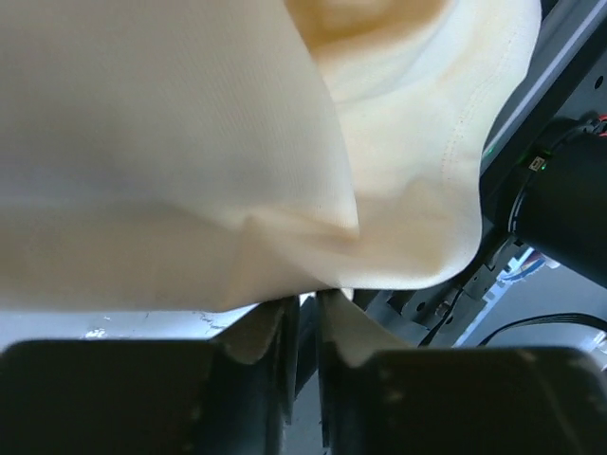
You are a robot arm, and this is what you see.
Could you work out the distance between the spot at column 389, row 61 and the spot at column 85, row 40, in cm?
7.9
Say which is nearer to the lens: the spot at column 85, row 40 or the spot at column 389, row 61.
spot at column 85, row 40
If I'm looking through this camera, how far away is the spot at column 323, row 284, in cm?
12.2
Tell me how far into the scene the spot at column 524, row 40 sits, measured from the camera. Answer in cm.
14.0
So is the spot at column 60, row 196 further from the camera than 5 cm, would you say? Reply YES or NO.
YES
What's the straight distance from the spot at column 60, row 196 over to the spot at column 298, row 16, in cm?
7.8
What's the depth to the spot at column 26, row 283, in cm?
9.4
